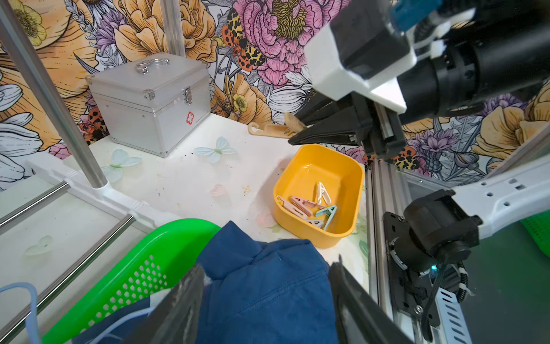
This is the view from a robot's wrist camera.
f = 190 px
To reach the yellow tray at [299, 232], the hand has to go right.
Pointing the fingers straight at the navy cloth at [262, 292] calls for a shift of 0.007 m left and 0.097 m down.
Depth-wise, along the approach, the yellow tray at [299, 232] lies in front of the fingers by 0.219 m.
